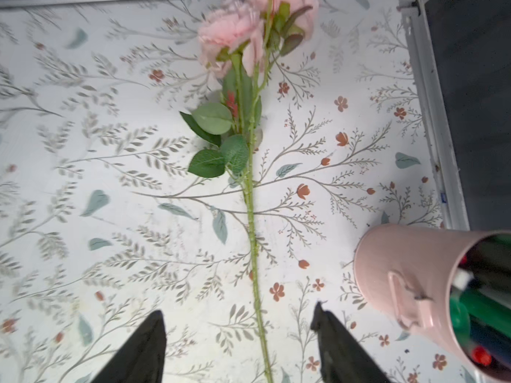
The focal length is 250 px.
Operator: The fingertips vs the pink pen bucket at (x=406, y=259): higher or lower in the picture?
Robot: lower
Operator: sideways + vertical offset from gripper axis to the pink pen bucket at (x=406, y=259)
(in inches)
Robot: right 5.3 in / down 2.3 in
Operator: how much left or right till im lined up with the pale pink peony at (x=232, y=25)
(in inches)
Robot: left 0.5 in
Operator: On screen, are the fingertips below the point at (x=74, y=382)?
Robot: no
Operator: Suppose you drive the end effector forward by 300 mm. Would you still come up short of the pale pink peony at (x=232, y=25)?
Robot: no
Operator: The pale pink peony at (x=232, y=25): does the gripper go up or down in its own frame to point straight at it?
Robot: up
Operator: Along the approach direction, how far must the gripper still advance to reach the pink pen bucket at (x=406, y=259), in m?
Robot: 0.099 m
